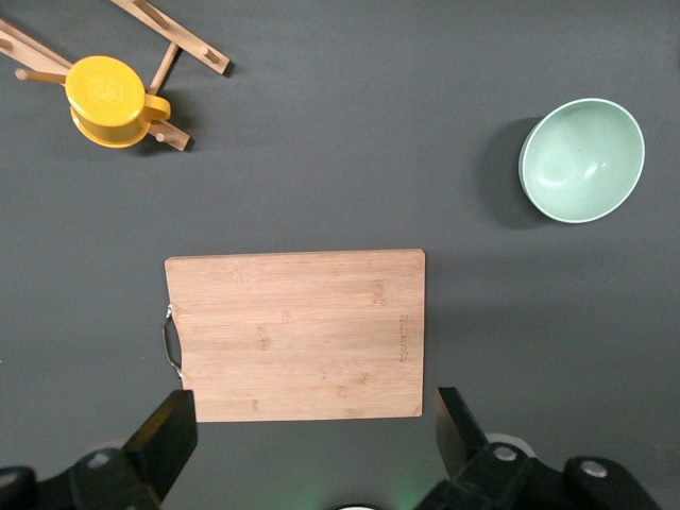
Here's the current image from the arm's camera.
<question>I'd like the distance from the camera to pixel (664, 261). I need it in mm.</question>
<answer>533mm</answer>
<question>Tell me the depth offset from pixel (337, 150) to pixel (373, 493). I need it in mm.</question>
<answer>122mm</answer>
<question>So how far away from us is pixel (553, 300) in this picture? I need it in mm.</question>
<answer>547mm</answer>
